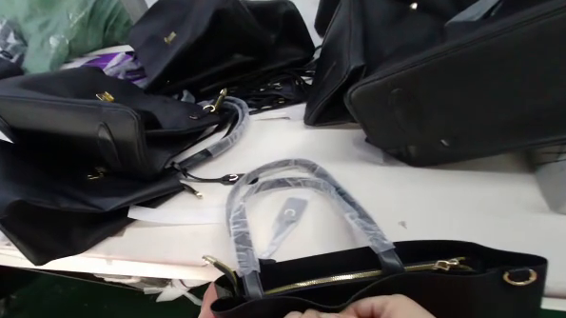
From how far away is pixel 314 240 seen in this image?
1.293 feet

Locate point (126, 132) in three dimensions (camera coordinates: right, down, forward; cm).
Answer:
(-21.6, -4.9, 40.7)

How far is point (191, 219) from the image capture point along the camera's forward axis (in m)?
0.44

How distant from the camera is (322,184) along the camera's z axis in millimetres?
444

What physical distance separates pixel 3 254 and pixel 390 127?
2.421 ft

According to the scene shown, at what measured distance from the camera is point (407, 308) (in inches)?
10.20

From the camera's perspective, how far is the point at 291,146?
0.55 metres

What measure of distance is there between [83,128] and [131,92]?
24.2 cm

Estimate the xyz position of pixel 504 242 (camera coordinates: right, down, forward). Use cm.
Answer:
(27.4, 14.2, 40.2)

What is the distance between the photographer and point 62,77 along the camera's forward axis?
1.770 ft

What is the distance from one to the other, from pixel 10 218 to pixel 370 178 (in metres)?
0.49

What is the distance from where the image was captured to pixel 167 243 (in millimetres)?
400

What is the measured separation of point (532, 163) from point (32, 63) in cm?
113.8

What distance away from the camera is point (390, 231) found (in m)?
0.41

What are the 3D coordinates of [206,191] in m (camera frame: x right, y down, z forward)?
(-0.124, 0.069, 0.477)

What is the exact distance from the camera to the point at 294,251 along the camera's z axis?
37.7 centimetres
